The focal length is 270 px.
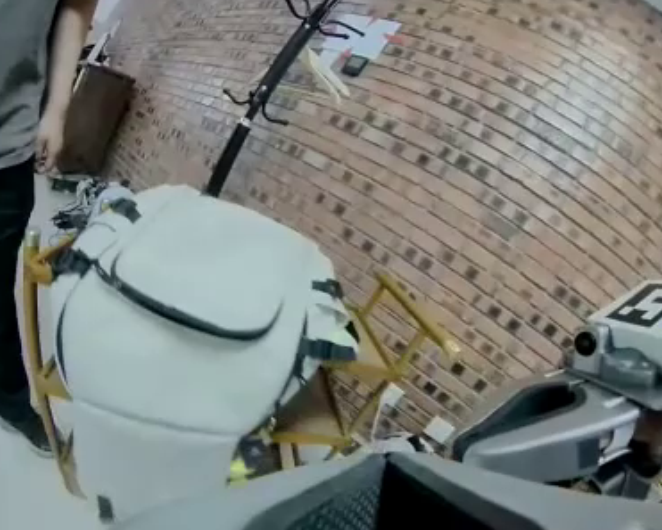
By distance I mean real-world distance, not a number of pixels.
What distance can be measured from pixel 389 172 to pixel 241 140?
0.498m

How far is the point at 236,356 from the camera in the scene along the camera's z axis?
1.100 feet

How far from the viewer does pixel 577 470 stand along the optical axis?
7.4 centimetres

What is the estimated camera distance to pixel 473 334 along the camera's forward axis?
0.781m

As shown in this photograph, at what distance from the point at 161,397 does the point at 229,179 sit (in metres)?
1.224

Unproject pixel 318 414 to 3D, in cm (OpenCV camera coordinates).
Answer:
(-4.2, 35.9, 59.2)

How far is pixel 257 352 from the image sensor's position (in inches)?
13.75

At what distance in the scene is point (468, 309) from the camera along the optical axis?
2.610 feet

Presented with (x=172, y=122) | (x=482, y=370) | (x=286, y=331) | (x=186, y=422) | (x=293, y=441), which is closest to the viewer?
(x=186, y=422)

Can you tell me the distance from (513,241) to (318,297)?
0.676 meters

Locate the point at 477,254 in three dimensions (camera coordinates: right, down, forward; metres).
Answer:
(0.463, -0.050, 0.792)

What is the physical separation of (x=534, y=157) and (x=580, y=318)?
1.794 feet

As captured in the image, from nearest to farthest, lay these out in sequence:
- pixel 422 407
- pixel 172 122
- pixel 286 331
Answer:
pixel 286 331, pixel 422 407, pixel 172 122

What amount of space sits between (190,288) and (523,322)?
2.896ft

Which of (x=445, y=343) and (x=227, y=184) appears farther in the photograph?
(x=227, y=184)

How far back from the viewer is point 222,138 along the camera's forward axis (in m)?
1.381

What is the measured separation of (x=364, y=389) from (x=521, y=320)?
2.077 feet

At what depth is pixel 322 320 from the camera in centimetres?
41.4

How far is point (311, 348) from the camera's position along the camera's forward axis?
14.94 inches

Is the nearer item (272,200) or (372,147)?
(372,147)

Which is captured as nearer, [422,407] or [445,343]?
[445,343]

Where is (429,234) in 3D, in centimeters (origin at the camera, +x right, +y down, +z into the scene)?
(32.2, -11.0, 87.2)

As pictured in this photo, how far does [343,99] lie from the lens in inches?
41.44
